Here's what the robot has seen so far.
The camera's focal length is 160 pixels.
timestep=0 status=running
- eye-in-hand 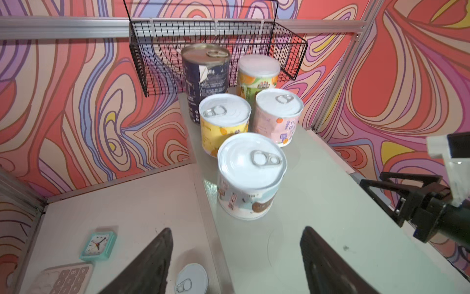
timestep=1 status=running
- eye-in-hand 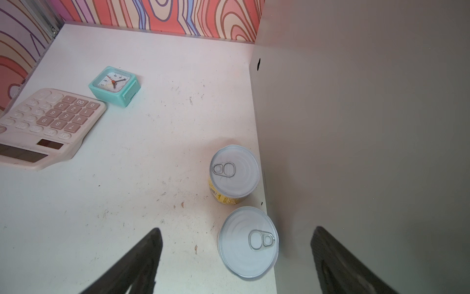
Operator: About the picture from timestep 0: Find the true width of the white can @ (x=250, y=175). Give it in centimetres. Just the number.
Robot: 6.5
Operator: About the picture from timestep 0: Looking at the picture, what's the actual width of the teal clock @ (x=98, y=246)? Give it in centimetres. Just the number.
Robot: 7.2
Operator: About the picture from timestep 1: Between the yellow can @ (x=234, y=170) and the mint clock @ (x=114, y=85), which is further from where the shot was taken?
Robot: mint clock
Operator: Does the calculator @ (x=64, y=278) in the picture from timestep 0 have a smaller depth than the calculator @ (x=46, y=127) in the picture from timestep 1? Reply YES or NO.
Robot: NO
